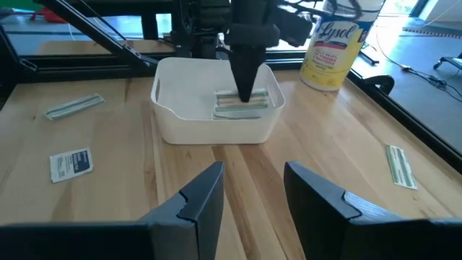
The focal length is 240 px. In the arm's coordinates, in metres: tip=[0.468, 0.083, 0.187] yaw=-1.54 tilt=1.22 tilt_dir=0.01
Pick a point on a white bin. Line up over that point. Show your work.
White bin: pixel (190, 79)
Going straight down, the gripper lands: below the image
Gap right in the image ≈ -0.091 m
Gap up in the image ≈ 0.343 m
Image right, in the arm's axes = (cos(yaw), sin(yaw)) = (cos(-1.54), sin(-1.54)) = (0.031, -1.000)
Image up, in the arm's axes = (-sin(yaw), cos(yaw)) = (1.000, 0.031)
Move = gap right · image right + gap up · image up = -0.091 · (0.031, -1.000) + 0.343 · (1.000, 0.031) = (0.340, 0.102) m
New position = tip + move = (0.468, 0.083) + (0.340, 0.102) = (0.808, 0.185) m
Length of the move = √(0.340² + 0.102²) = 0.355 m
Already lined up (within 0.02 m)? 0.355 ≥ 0.02, so no
